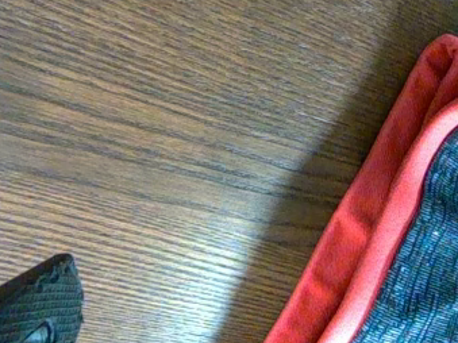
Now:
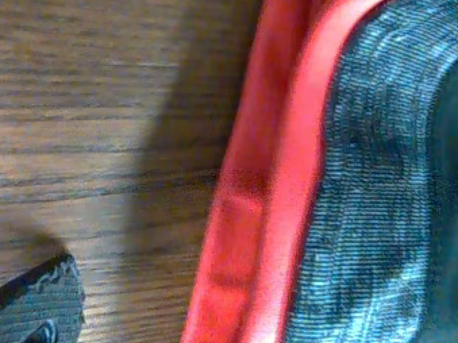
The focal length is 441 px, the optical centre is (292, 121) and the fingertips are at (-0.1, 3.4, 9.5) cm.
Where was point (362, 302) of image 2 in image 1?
[423, 314]
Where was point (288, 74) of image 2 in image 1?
[407, 147]
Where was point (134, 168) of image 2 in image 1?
[289, 182]
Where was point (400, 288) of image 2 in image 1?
[450, 315]
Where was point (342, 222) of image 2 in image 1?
[422, 251]
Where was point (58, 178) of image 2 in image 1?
[246, 175]
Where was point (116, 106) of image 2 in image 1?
[292, 139]
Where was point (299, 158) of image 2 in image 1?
[404, 200]
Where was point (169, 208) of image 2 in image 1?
[301, 217]
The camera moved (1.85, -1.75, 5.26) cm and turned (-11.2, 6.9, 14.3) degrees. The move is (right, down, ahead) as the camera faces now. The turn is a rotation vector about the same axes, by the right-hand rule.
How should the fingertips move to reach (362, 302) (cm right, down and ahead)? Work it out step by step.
In image 1: (423, 314)
Lens distortion: small
Without the rotation = (423, 314) rotated by (11.2, -6.9, -14.3) degrees = (391, 187)
Shift in y = 187 - 302 = -115 px
Pixels from centre = 187 - 121 = 66 px
Depth = (focal length * move down - pixels from centre * move ahead) / shift = (441 * (-1.75) - 66 * 5.26) / (-115) = (-771.75 - 347.16) / (-115) = -1118.91 / (-115) = 9.7 cm
Right of the camera = (x - centre x) * depth / focal length = (362 - 292) * 9.7 / 441 = 1.5 cm
Down from the camera = (y - centre y) * depth / focal length = (302 - 121) * 9.7 / 441 = 4.0 cm
From the fingertips = (right, down, depth) - fingertips = (1.5, 4.0, 9.7) - (-0.1, 3.4, 9.5) = (1.6, 0.6, 0.2) cm
Is that point where the fingertips would close? yes
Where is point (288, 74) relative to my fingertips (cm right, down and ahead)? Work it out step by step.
In image 1: (407, 147)
Lens distortion: small
Without the rotation = (407, 147) rotated by (11.2, -6.9, -14.3) degrees = (345, 39)
Shift in x = 345 - 288 = 57 px
Pixels from centre = 345 - 292 = 53 px
Depth = (focal length * move right - pixels from centre * move ahead) / shift = (441 * 1.85 - 53 * 5.26) / 57 = (815.85 - 278.78) / 57 = 537.07 / 57 = 9.4 cm
Right of the camera = (x - centre x) * depth / focal length = (288 - 292) * 9.4 / 441 = -0.1 cm
Down from the camera = (y - centre y) * depth / focal length = (74 - 121) * 9.4 / 441 = -1.0 cm
From the fingertips = (right, down, depth) - fingertips = (-0.1, -1.0, 9.4) - (-0.1, 3.4, 9.5) = (0.0, -4.4, -0.1) cm
Is that point where the fingertips would close? no
